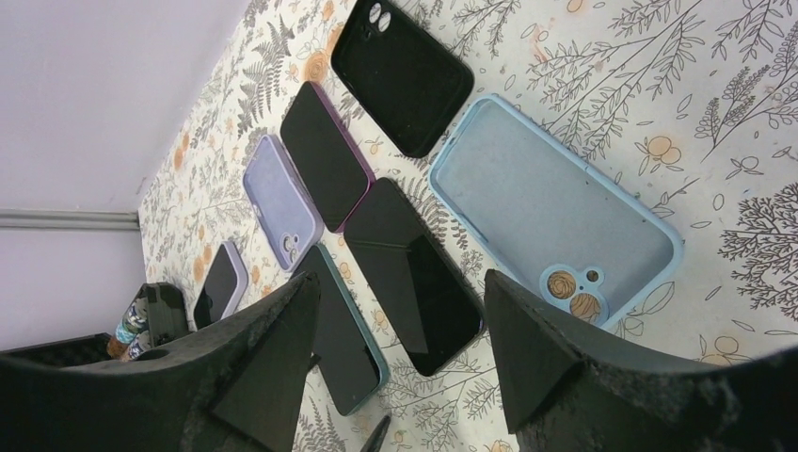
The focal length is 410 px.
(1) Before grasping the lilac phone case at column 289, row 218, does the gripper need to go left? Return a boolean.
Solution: True
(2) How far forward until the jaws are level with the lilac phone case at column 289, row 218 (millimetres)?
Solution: 199
